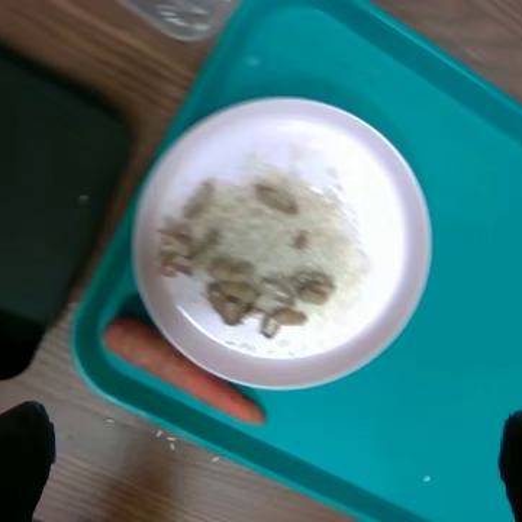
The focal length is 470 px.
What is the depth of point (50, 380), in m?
0.33
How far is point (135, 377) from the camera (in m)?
0.33
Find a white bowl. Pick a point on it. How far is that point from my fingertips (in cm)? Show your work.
Where the fingertips would meet: at (273, 429), depth ≈ 9.5 cm
White bowl: at (295, 135), depth ≈ 29.4 cm
Forward = object depth − fingertip depth = 29.4 − 9.5 = 19.9 cm
Right of the fingertips ≈ 1.1 cm
Down from the fingertips ≈ -11.3 cm
Straight-line distance = √(forward² + right² + down²) = √(19.9² + 1.1² + (-11.3)²) = 22.9 cm
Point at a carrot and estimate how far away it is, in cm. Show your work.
Pixel: (142, 348)
Edge pixels: (108, 326), (263, 420)
Span in the image = √((263 − 108)² + (420 − 326)²) = 181 px
True span ≈ 12.6 cm
Distance = focal length × true span ÷ span in the image = 470 × 12.6 ÷ 181 = 32.7 cm
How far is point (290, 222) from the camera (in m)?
0.30
